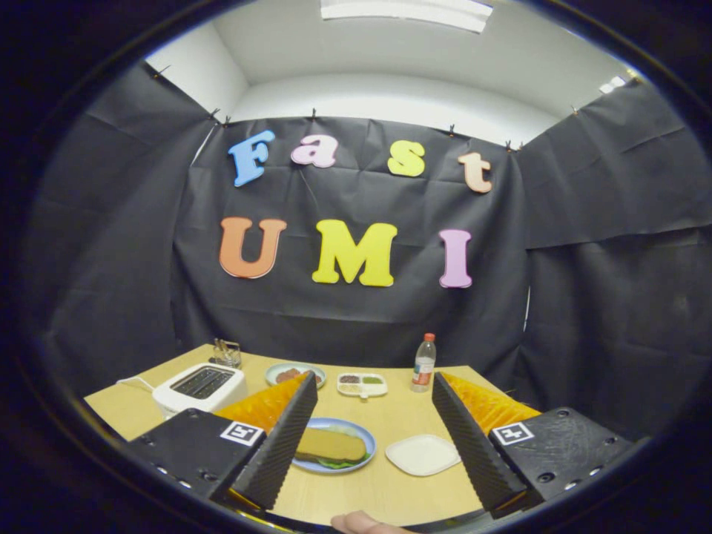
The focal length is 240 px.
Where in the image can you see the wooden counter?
[391,493]

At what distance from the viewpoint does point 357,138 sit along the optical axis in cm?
109.8

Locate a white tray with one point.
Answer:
(423, 454)

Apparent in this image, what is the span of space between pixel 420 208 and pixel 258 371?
1.055m

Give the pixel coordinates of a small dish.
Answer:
(294,373)

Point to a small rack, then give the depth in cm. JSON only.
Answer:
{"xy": [227, 352], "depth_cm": 65.1}

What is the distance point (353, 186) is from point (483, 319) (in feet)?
3.163

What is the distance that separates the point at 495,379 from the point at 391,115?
181.1cm

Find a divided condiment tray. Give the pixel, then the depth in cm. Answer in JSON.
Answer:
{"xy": [362, 383], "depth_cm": 69.5}

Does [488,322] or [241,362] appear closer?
[241,362]

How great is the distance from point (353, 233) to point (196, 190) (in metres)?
0.914

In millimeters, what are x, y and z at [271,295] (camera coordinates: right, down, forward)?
(-375, 141, 1007)

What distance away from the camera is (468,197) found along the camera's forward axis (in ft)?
3.536

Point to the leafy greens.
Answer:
[338,465]

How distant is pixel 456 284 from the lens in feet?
3.374

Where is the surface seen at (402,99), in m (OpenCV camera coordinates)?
(0.252, -1.252, 1.151)

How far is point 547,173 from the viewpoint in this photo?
32.72 inches

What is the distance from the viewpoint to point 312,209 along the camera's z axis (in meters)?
1.062

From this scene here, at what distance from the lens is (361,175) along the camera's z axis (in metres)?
1.083

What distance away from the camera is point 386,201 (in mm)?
1075

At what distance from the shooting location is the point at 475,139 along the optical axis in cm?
111.0

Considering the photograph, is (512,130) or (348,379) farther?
(512,130)
